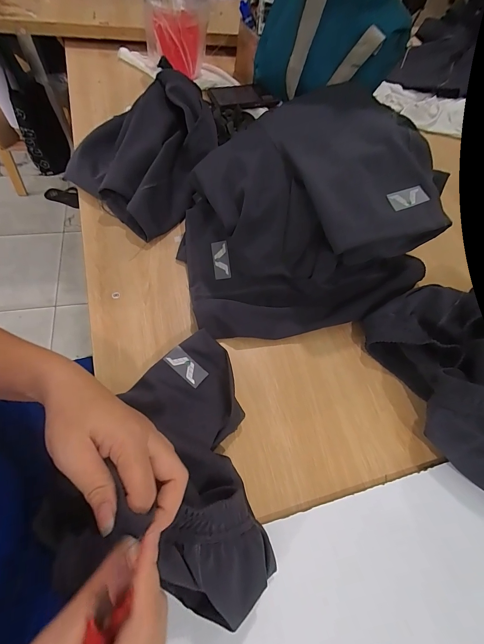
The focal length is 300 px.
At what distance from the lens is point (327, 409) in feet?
1.327

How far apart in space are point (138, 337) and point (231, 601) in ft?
0.996

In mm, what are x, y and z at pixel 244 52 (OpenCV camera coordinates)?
(5, -644, 718)

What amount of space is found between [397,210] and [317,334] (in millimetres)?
195

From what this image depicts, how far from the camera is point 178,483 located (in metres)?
0.222

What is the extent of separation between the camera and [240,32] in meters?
0.723

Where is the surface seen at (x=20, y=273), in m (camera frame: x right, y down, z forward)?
(-0.980, -0.214, 1.328)

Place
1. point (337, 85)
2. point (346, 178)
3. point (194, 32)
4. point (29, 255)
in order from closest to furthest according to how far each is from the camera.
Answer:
point (346, 178) < point (337, 85) < point (194, 32) < point (29, 255)

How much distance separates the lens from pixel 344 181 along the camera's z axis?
38.8cm

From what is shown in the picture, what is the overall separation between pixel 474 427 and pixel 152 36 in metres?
0.944

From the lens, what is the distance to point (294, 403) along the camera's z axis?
0.405m

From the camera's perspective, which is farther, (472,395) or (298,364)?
(298,364)

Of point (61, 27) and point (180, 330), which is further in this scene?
point (61, 27)

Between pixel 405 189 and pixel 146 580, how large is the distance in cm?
47.0

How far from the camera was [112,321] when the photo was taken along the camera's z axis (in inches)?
16.93

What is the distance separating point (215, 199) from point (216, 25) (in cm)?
71.9

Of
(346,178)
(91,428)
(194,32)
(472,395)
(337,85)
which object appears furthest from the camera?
(194,32)

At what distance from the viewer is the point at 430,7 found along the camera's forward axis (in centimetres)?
125.5

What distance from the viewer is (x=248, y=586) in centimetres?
25.9

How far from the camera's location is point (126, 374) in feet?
1.320

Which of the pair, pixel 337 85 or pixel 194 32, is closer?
pixel 337 85

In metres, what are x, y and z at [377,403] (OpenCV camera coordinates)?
(0.185, 0.111, 0.412)

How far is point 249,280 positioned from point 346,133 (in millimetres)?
235
